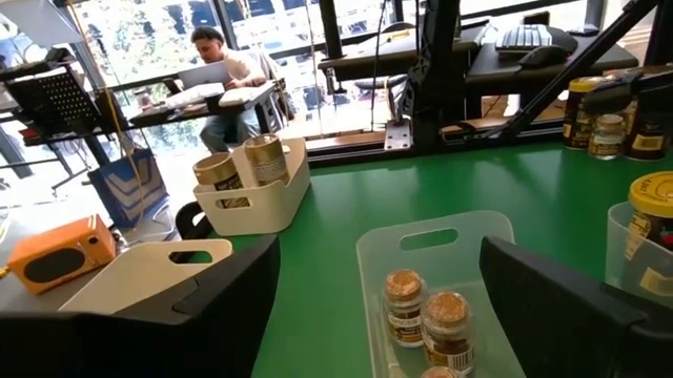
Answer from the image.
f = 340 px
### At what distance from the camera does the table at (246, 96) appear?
200.7cm.

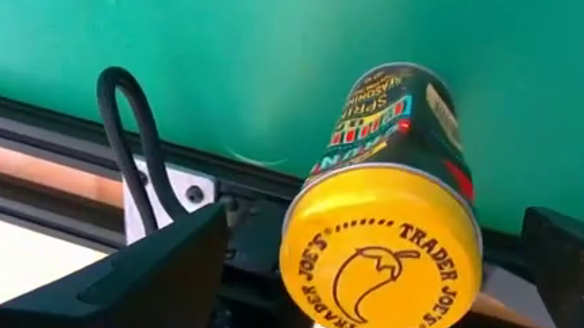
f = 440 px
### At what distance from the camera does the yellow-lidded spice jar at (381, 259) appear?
10.2cm.

